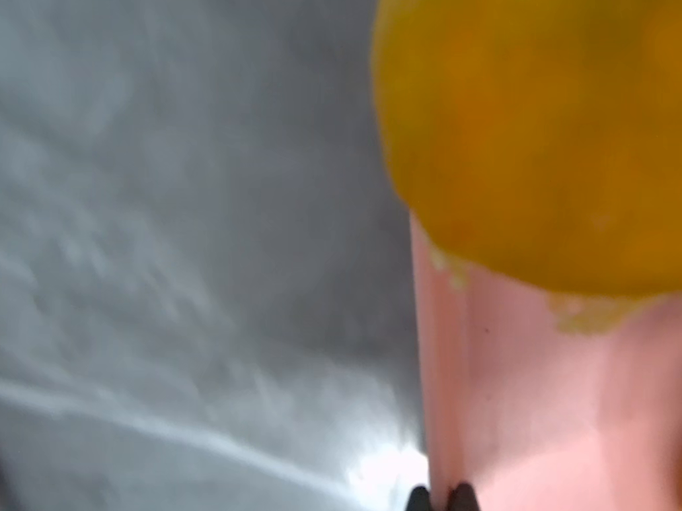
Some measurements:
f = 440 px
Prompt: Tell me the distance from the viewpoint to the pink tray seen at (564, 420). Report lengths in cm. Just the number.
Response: 9.0

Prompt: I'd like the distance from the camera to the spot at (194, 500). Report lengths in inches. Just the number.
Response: 4.8

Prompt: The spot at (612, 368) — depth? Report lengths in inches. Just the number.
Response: 3.3

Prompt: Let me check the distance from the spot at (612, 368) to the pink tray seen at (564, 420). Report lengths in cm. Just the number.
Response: 1.5

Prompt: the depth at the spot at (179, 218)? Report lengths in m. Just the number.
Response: 0.103

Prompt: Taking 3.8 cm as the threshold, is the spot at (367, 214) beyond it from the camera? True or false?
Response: True

